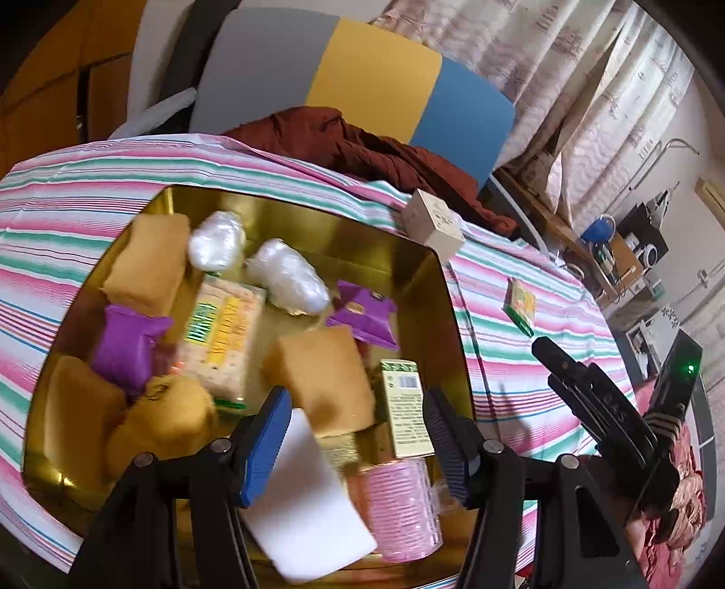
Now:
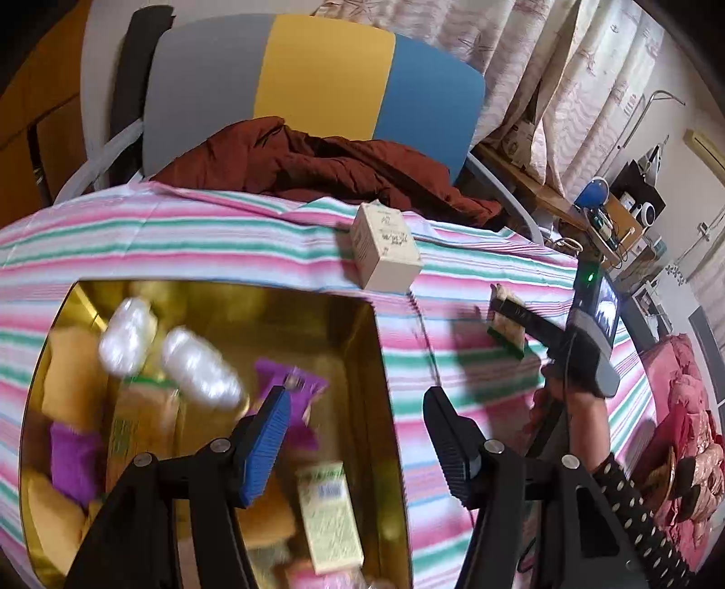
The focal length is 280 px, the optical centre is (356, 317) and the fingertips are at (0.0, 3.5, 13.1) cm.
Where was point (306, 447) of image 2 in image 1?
[387, 345]
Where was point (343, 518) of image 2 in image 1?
[419, 408]
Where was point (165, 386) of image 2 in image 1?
[251, 286]
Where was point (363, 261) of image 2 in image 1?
[416, 233]
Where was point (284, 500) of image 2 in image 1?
[367, 387]
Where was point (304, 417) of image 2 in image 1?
[386, 324]
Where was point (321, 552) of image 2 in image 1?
[401, 434]
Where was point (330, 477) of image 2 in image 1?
[407, 371]
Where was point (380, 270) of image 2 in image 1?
[435, 237]
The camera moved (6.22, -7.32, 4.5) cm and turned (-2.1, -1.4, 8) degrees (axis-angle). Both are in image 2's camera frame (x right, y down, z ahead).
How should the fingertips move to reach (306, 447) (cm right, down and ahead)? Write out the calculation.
Same point in image 1: (387, 345)
Lens distortion: too large to triangulate
Depth ~ 17.0 cm
Right of the camera ~ -3.3 cm
Down from the camera ~ 8.7 cm
Offset = (right, down, depth) - fingertips = (-3.3, 8.7, 17.0) - (0.0, 3.5, 13.1) = (-3.3, 5.2, 3.9) cm
Between the fingers? no
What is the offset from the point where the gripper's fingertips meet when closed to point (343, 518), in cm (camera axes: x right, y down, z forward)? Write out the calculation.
Same point in image 1: (419, 408)
Lens distortion: too large to triangulate
Depth ~ 13.7 cm
Right of the camera ~ -0.8 cm
Down from the camera ~ 12.2 cm
Offset = (right, down, depth) - fingertips = (-0.8, 12.2, 13.7) - (0.0, 3.5, 13.1) = (-0.8, 8.7, 0.6) cm
Between the fingers? no
